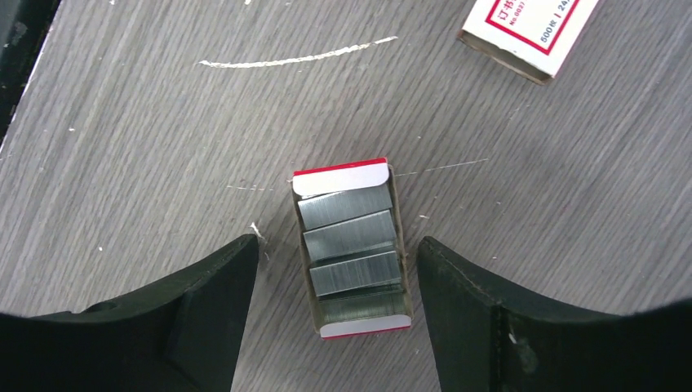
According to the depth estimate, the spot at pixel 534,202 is 6 inches from the camera.
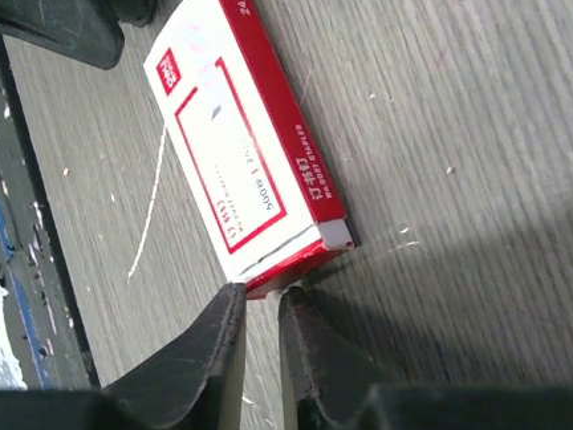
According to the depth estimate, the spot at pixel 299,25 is 5 inches from the camera.
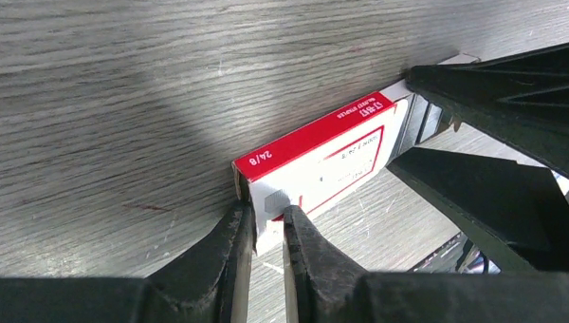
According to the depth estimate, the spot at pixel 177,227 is 5 inches from the camera.
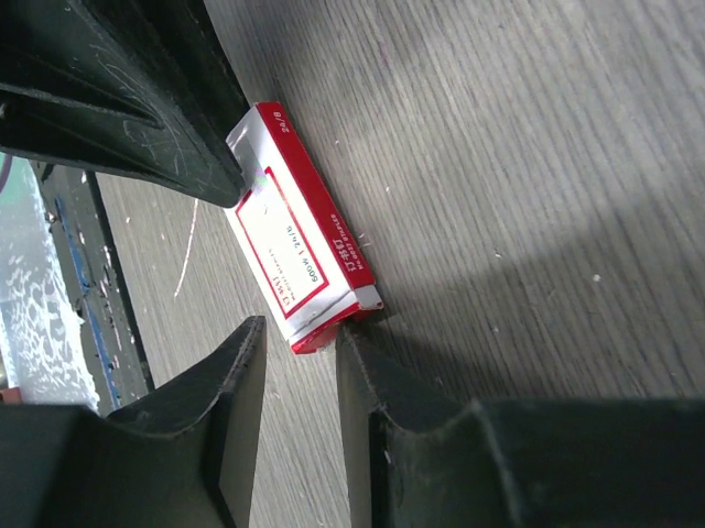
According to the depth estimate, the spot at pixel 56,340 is 16 inches from the camera.
